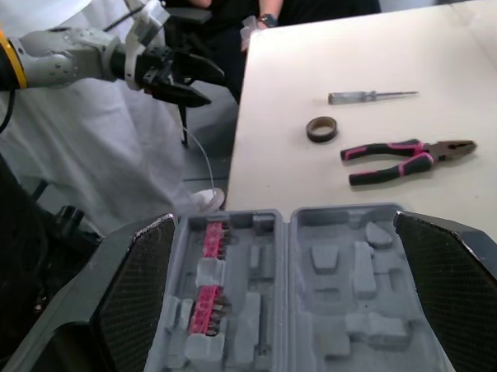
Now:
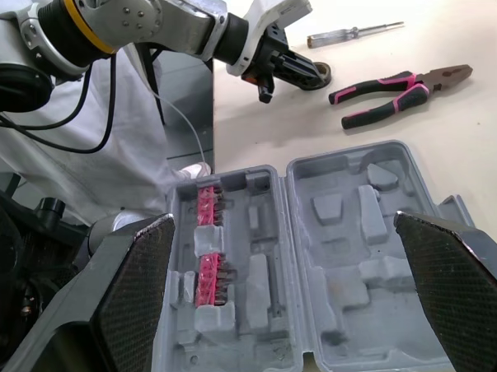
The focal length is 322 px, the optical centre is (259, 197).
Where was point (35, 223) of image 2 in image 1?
[53, 228]
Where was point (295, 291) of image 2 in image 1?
[282, 333]
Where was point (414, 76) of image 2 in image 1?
[421, 144]
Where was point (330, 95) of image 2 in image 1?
[342, 152]
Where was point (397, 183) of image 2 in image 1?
[392, 244]
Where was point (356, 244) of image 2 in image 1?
[346, 296]
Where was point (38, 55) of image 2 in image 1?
moved
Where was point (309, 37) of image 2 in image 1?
[330, 94]
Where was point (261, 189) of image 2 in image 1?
[266, 231]
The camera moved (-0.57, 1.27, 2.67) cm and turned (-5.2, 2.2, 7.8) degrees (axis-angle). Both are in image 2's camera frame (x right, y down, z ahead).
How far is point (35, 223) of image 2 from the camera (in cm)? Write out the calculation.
Match in image 1: (53, 228)
Lens distortion: small
Without the rotation = (53, 228) rotated by (5.2, -2.2, -7.8) degrees = (41, 228)
Disparity in x = 41 − 35 = 6 px, too small to triangulate
Estimated depth ≈ 50.9 cm
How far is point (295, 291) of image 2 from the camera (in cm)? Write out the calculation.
Match in image 1: (282, 333)
Lens distortion: small
Without the rotation = (282, 333) rotated by (5.2, -2.2, -7.8) degrees = (285, 296)
Disparity in x = 285 − 295 = -10 px
Pixels from centre = 285 − 259 = 26 px
Depth = (focal length × move right − pixels from centre × move ahead) / disparity = (322 × (-0.57) − 26 × 2.67) / (-10) = (-183.54 − 69.42) / (-10) = -252.96 / (-10) = 25.3 cm
